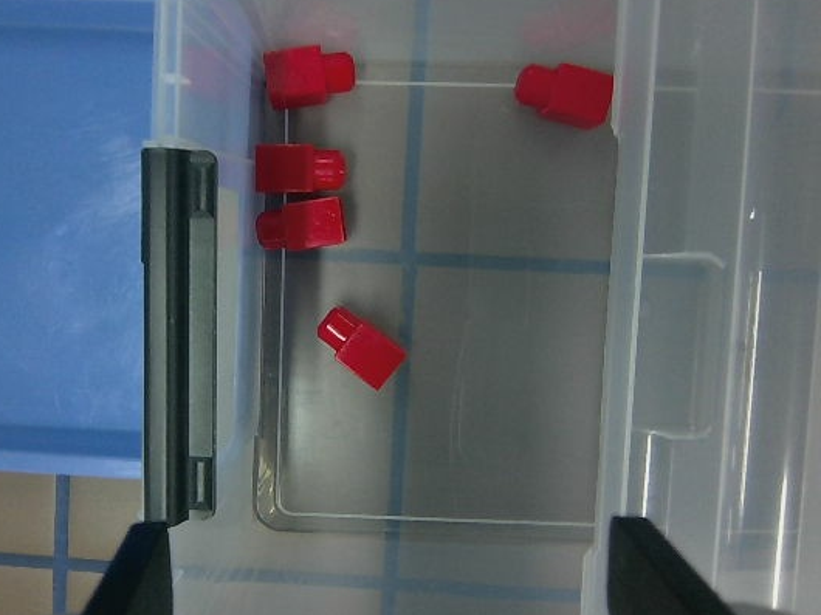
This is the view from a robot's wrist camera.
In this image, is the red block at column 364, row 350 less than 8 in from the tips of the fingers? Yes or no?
no

